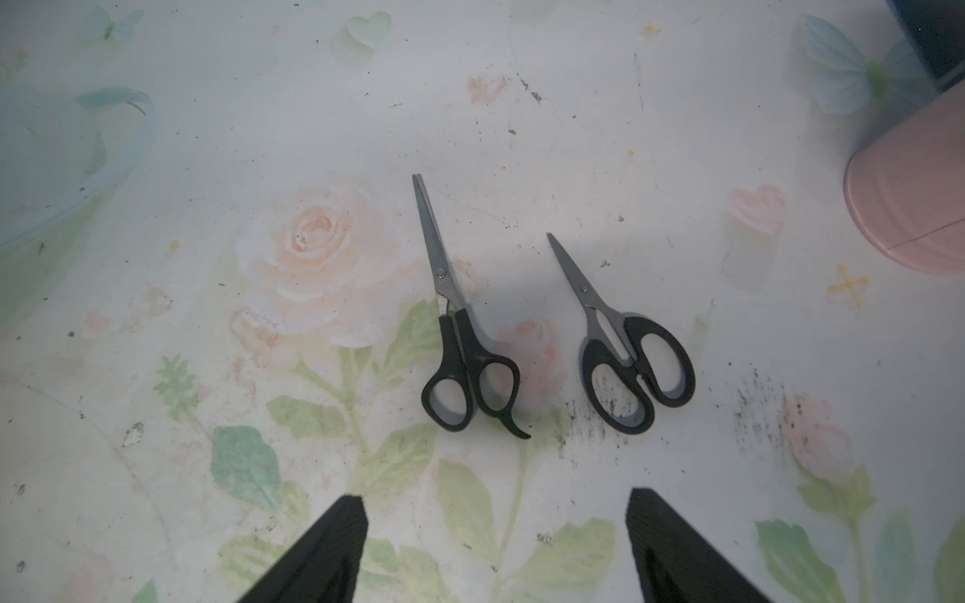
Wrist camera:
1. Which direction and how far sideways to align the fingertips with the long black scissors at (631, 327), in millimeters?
83 millimeters right
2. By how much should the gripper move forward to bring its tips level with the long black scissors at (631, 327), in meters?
around 0.108 meters
